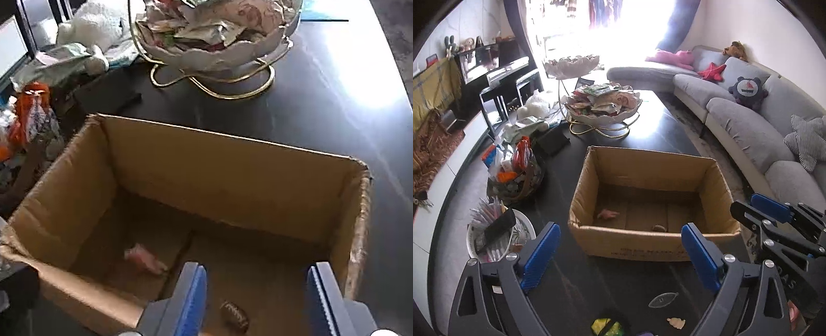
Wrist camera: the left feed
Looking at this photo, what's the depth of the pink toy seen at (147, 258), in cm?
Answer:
35 centimeters
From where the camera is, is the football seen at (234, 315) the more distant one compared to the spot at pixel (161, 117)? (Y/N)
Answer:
N
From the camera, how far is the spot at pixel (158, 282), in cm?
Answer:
34 centimeters
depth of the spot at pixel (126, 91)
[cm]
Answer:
60 centimeters
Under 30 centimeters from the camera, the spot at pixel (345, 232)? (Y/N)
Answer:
Y
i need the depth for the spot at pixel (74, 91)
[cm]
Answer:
58 centimeters
